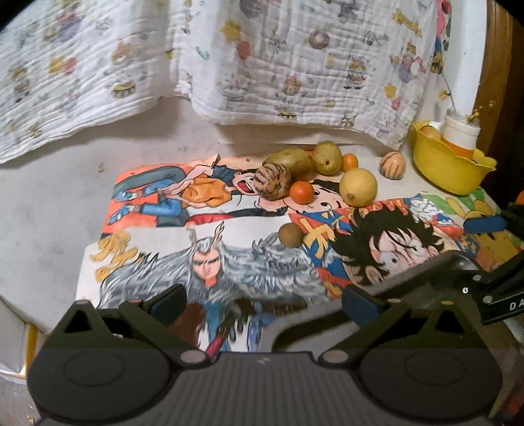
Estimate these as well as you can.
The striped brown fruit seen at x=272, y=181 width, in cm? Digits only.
5.1
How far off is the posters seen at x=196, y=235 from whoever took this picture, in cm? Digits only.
26.5
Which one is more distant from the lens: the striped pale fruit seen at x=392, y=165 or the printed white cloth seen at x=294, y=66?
striped pale fruit
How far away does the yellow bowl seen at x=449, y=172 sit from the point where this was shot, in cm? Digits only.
35.8
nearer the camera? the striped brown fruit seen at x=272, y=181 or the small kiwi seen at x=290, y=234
small kiwi
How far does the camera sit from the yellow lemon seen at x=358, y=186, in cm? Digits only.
30.8
